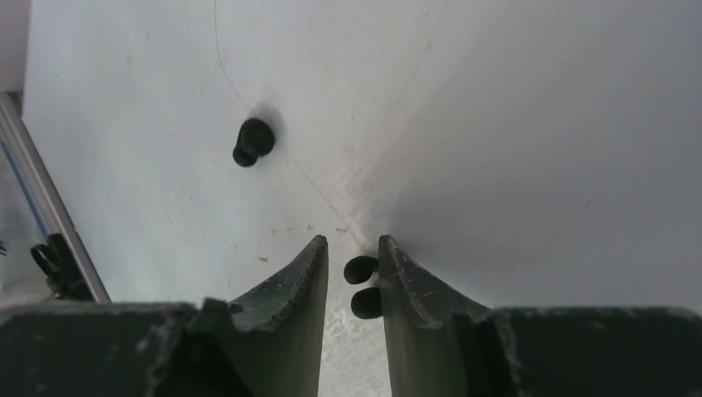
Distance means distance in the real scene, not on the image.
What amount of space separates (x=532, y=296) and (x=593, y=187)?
0.135 ft

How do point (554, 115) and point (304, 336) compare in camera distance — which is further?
point (554, 115)

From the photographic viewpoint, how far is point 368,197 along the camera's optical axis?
0.152m

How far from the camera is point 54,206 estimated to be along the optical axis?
16.14 inches

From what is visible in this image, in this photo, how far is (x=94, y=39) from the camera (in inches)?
10.77

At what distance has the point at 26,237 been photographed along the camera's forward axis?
0.500 metres

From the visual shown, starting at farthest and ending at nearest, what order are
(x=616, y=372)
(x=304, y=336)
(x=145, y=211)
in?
1. (x=145, y=211)
2. (x=304, y=336)
3. (x=616, y=372)

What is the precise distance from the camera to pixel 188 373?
34 mm

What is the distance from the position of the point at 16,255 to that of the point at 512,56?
0.737m

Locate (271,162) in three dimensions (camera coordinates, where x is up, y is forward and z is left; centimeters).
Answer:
(1.9, 18.3, 4.2)

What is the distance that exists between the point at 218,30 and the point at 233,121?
4.8 cm

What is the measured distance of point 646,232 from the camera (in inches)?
3.89

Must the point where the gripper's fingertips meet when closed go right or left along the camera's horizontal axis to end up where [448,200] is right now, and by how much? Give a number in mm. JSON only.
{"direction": "right", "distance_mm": 35}

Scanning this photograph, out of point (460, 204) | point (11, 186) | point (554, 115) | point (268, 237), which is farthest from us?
point (11, 186)

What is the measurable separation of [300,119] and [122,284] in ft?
0.945

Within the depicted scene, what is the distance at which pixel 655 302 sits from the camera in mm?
101

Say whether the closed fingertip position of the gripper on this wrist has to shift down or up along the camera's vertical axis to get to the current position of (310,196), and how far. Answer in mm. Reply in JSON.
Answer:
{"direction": "up", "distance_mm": 19}

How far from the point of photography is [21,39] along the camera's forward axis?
41.5 cm

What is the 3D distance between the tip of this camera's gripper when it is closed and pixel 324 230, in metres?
0.026

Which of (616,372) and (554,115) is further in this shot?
(554,115)

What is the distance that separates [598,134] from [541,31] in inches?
1.36

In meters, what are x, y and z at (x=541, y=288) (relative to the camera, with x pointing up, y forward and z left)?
(-0.030, 0.118, -0.063)

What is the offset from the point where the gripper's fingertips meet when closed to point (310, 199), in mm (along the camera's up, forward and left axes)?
(17, 23, 20)

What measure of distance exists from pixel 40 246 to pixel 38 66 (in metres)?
0.192

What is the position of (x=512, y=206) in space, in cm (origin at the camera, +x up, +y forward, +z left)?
(-0.2, 11.9, -5.3)

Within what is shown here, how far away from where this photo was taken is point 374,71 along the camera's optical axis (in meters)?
0.139
